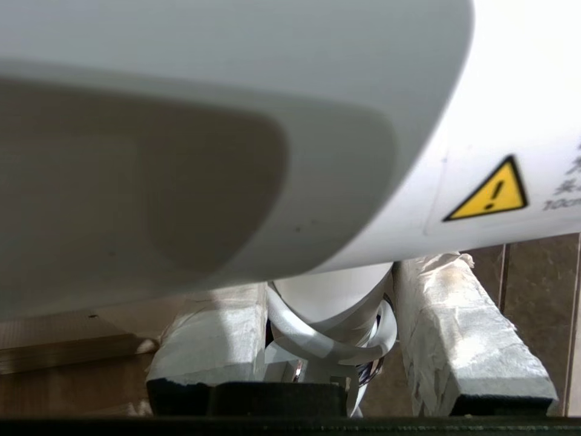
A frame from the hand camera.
| the surface at <479, 369> depth value | 3 in |
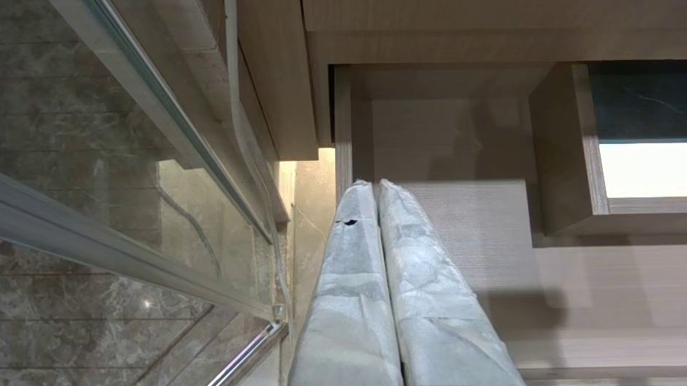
| the surface at <346, 86> depth value | 20 in |
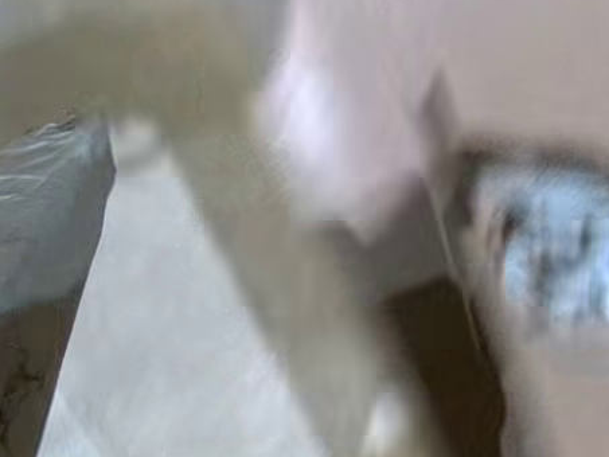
| the surface at <65, 14> depth value | 10 in |
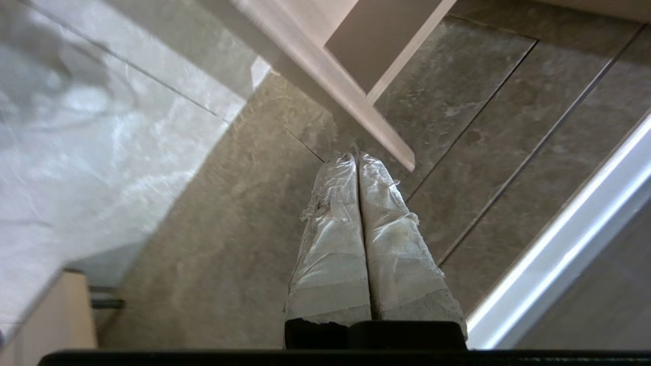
| the surface at <635, 173> depth value | 13 in |
